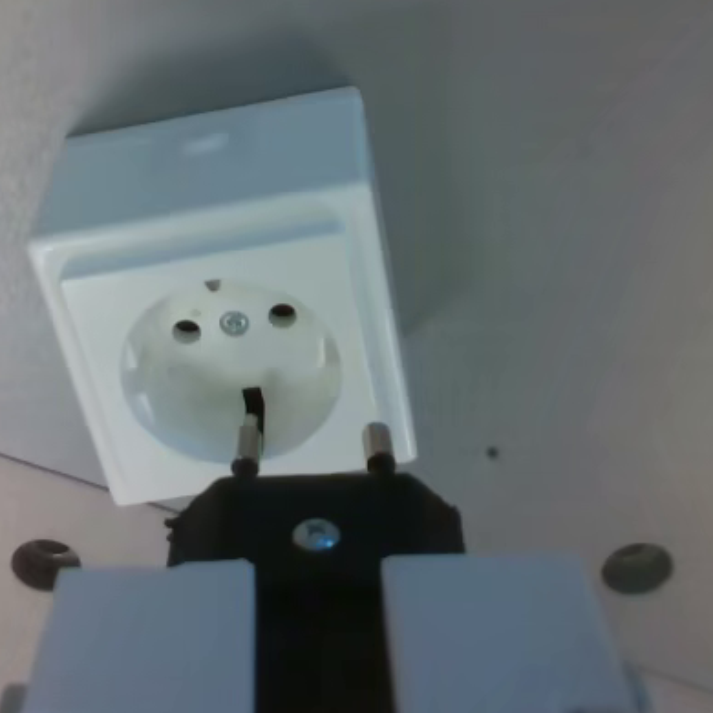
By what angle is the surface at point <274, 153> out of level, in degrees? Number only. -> 88
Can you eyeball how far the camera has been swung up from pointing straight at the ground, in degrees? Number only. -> 34
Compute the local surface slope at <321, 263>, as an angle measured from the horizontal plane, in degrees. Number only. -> 5
